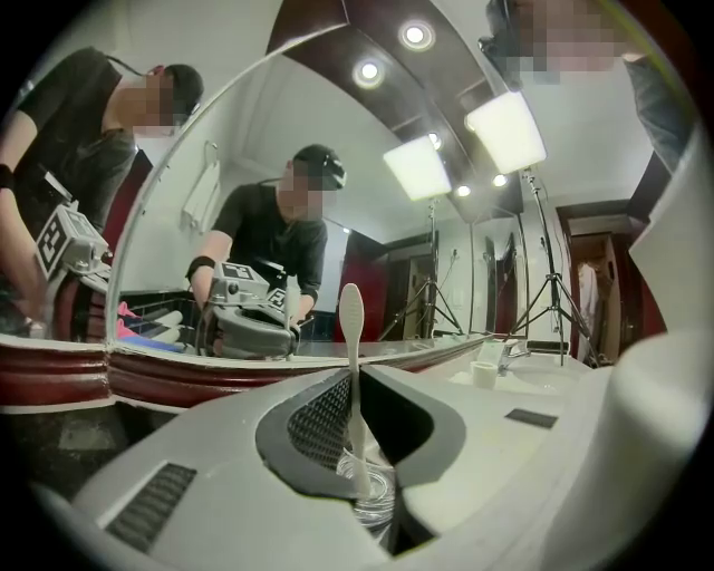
Between the spot at pixel [427, 247] and the toothbrush near [351, 336], the lens is nearest to the toothbrush near [351, 336].
The distance from the camera to the spot at pixel [343, 303] exceeds that to the spot at pixel [398, 406] by 5.3 cm.
The spot at pixel [266, 157] is at a depth of 123.8 cm.
The real-world distance between the spot at pixel [427, 247] and the toothbrush near [351, 336] is approximately 203.1 cm.
